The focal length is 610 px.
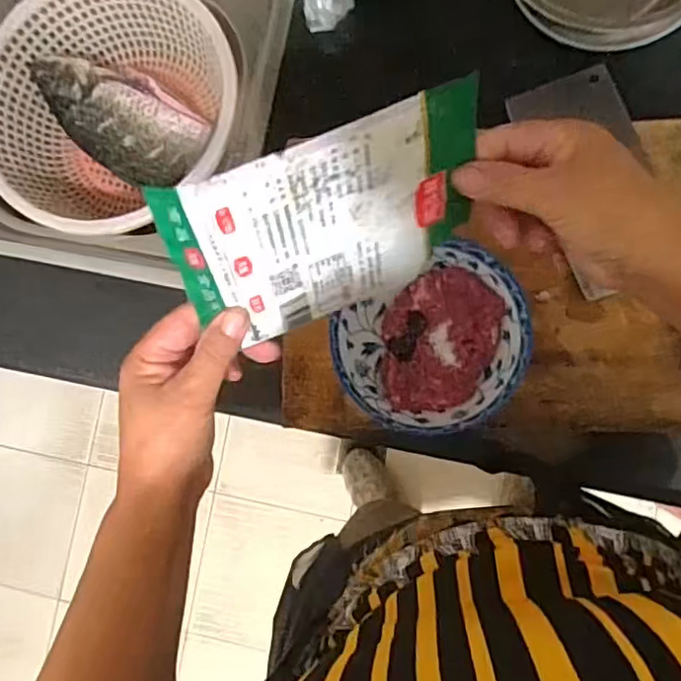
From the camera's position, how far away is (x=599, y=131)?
0.313 metres

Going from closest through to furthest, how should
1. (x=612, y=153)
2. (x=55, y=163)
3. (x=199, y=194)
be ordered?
(x=199, y=194) < (x=612, y=153) < (x=55, y=163)

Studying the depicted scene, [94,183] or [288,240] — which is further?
[94,183]

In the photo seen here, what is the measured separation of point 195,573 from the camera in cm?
129.0

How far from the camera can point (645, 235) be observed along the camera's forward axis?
298 millimetres

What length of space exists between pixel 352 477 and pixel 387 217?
981mm

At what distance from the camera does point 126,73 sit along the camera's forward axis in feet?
2.144

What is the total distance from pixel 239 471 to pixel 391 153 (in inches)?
42.67

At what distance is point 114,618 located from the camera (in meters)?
0.308

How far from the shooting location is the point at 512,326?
47.9 centimetres

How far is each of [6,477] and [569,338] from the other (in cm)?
134.6

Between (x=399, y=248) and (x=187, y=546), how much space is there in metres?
0.208

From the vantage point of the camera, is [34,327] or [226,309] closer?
[226,309]

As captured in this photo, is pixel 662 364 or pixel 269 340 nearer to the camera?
pixel 269 340

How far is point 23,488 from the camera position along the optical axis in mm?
1439

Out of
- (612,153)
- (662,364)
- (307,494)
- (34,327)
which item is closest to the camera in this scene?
(612,153)

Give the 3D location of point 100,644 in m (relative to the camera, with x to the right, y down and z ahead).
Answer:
(-0.119, 0.151, 0.302)

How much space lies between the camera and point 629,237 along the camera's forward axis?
30.1cm

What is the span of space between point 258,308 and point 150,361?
65 mm

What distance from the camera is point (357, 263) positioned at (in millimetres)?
348

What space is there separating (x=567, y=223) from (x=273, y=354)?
0.180 m

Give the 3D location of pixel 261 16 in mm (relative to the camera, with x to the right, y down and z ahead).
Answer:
(-77, -316, 600)

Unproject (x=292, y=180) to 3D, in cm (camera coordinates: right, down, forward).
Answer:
(-2.2, -7.5, 28.8)
